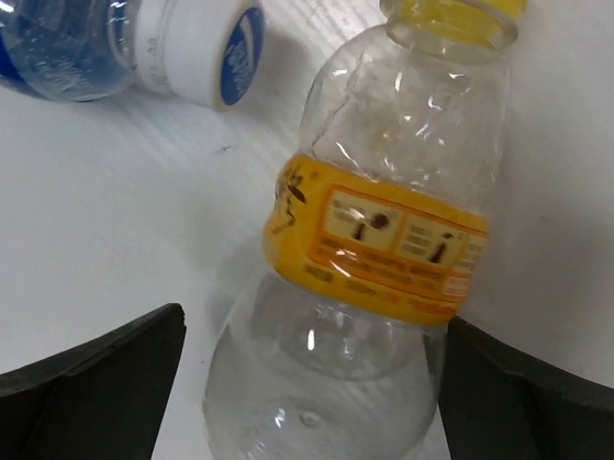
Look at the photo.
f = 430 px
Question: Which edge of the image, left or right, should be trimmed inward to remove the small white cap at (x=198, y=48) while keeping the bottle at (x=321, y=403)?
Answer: left

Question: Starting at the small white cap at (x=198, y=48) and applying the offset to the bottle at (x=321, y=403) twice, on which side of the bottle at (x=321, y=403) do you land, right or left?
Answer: right

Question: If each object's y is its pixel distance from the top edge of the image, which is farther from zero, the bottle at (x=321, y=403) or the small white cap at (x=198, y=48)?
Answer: the bottle

